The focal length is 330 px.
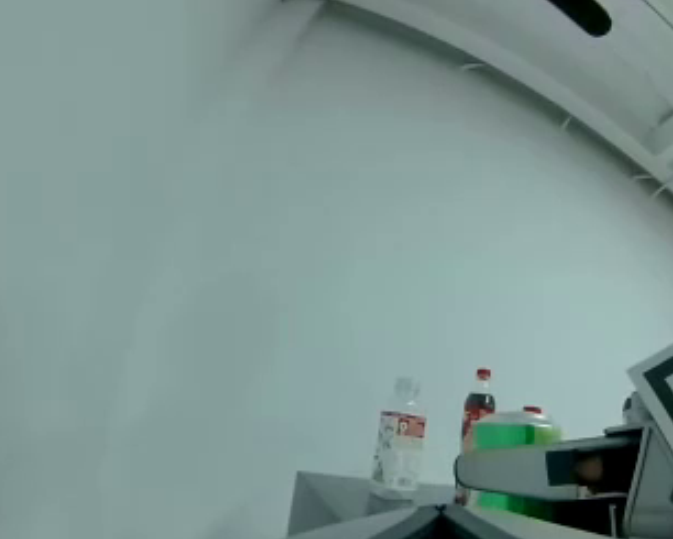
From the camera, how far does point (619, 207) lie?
1352mm

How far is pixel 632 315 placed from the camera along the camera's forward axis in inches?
44.05

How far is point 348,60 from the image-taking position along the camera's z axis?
4.419 ft

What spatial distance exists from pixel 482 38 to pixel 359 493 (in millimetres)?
1734

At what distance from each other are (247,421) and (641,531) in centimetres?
85.6

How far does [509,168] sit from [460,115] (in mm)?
310

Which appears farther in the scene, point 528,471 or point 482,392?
point 482,392

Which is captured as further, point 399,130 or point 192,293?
point 399,130

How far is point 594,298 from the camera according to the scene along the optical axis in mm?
1116

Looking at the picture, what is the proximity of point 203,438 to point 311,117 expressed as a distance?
3.453 feet

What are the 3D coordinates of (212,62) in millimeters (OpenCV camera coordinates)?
(-437, -691, 1088)

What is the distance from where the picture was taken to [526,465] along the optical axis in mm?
143

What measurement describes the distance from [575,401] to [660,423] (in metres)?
1.178

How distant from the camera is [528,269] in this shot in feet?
3.639

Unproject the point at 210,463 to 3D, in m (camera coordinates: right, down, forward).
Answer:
(-0.340, 0.459, 0.751)

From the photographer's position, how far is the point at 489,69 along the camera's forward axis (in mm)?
1494

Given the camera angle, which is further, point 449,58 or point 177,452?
point 449,58

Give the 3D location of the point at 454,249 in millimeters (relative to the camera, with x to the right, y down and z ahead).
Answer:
(391, -77, 1087)

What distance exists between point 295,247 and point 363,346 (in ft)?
1.137

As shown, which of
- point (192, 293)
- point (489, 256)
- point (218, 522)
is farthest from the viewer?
point (489, 256)

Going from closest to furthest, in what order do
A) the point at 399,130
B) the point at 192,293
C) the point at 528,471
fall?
1. the point at 528,471
2. the point at 192,293
3. the point at 399,130

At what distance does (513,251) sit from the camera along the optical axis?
1124 mm

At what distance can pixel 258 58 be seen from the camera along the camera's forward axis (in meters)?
1.247
